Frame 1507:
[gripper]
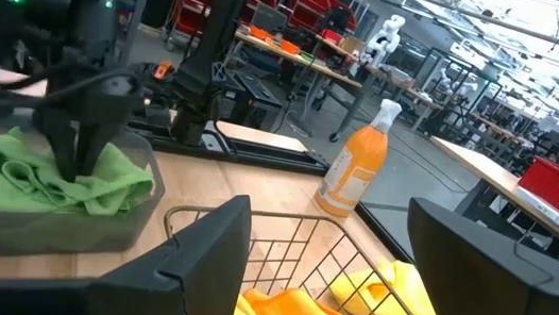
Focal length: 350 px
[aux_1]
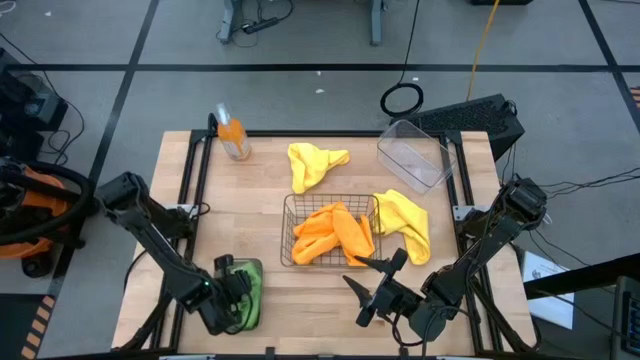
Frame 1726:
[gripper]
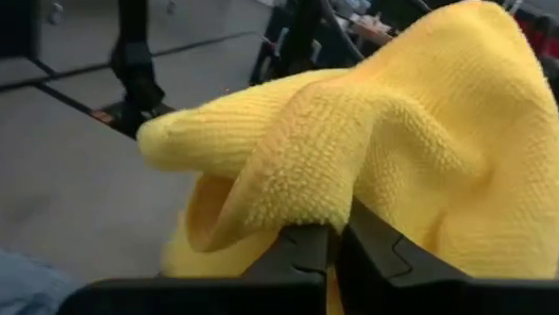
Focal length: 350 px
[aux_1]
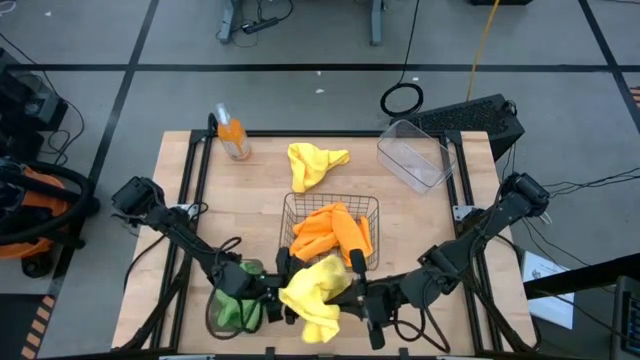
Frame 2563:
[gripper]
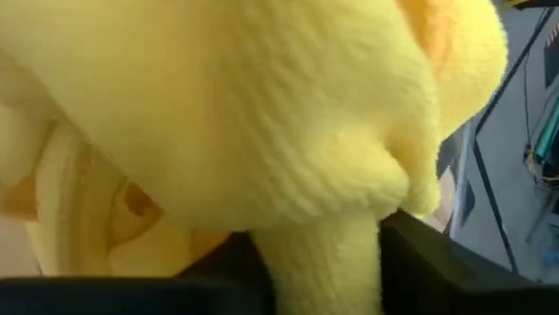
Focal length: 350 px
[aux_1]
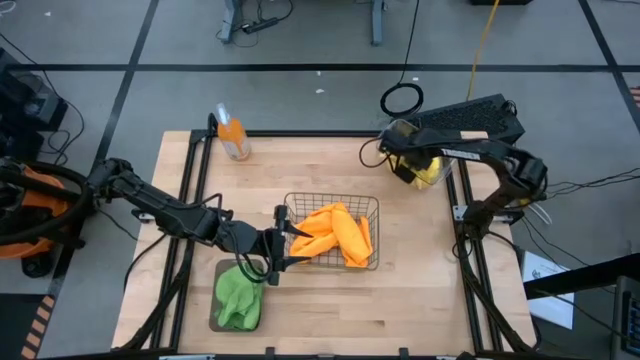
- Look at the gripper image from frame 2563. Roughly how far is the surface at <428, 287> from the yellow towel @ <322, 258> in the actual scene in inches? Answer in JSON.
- {"estimate_in": 0.8}
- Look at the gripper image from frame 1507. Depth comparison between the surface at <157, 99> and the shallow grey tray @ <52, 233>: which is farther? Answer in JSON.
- {"estimate": "surface at <157, 99>"}
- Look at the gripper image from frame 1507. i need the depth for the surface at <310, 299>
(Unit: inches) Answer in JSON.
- {"estimate_in": 14.1}
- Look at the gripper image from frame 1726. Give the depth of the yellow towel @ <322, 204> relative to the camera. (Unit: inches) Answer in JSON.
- {"estimate_in": 3.4}
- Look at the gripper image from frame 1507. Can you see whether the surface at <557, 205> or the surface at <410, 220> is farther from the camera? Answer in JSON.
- {"estimate": "surface at <557, 205>"}
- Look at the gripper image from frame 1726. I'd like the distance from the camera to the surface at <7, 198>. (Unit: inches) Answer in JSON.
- {"estimate_in": 55.1}
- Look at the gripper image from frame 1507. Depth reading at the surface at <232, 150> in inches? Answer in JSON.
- {"estimate_in": 27.1}
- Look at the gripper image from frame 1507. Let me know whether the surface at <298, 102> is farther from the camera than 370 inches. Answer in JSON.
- {"estimate": false}
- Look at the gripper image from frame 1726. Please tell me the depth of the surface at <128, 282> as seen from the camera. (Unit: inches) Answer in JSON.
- {"estimate_in": 1.4}
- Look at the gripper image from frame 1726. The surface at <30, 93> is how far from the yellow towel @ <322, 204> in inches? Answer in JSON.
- {"estimate_in": 94.2}
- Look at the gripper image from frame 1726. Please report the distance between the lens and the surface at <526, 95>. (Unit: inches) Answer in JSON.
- {"estimate_in": 4.1}
